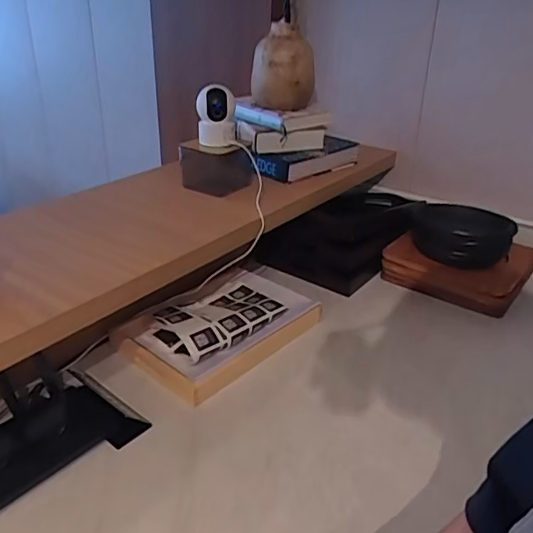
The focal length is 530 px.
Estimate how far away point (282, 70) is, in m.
1.03
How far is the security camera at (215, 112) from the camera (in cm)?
100.3
